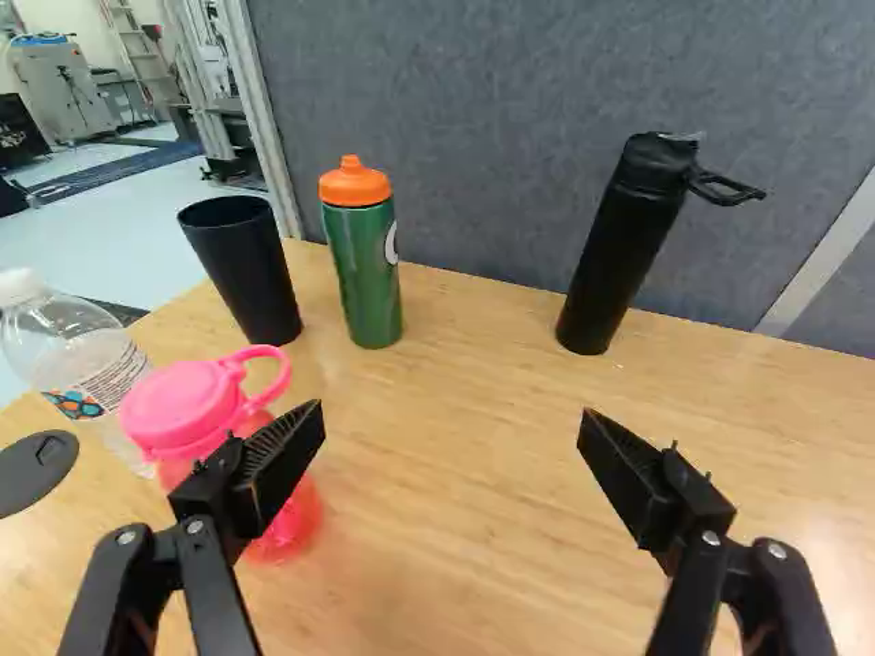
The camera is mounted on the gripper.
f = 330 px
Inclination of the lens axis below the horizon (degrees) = 41°
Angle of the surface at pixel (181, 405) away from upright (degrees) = 80°
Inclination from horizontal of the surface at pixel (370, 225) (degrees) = 86°
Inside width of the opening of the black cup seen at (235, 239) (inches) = 3.3 inches
